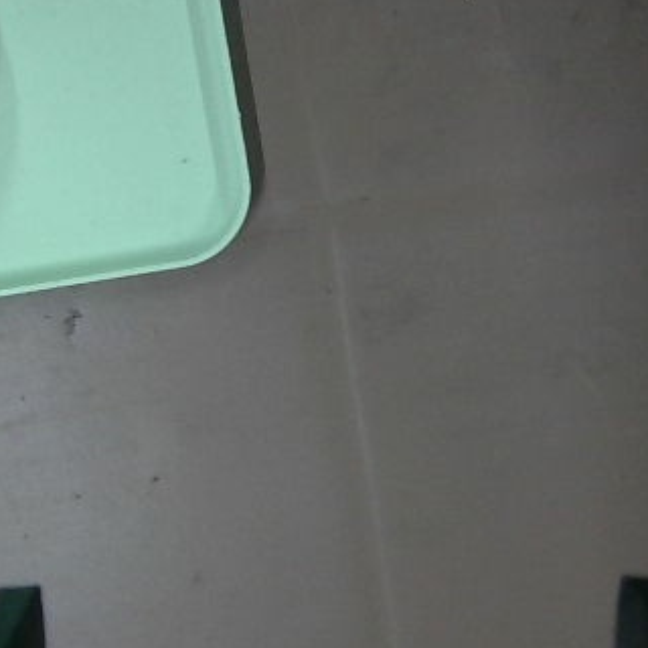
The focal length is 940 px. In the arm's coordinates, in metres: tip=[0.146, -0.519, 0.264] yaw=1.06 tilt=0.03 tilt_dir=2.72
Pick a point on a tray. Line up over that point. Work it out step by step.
Tray: at (92, 154)
Going straight down, the gripper lands at: (285, 346)
Offset right in the image ≈ -0.084 m
Offset up in the image ≈ 0.088 m
Image right, in the arm's axes = (cos(yaw), sin(yaw)) = (cos(1.06), sin(1.06)) = (0.489, 0.872)
Image up, in the arm's axes = (-sin(yaw), cos(yaw)) = (-0.872, 0.489)
Move = offset right × image right + offset up × image up = -0.084 × (0.489, 0.872) + 0.088 × (-0.872, 0.489) = (-0.118, -0.030) m
Target = tip + move = (0.146, -0.519) + (-0.118, -0.030) = (0.028, -0.549) m
Length of the move = √((-0.118)² + (-0.030)²) = 0.122 m
Already lined up (within 0.02 m)? 0.122 ≥ 0.02, so no
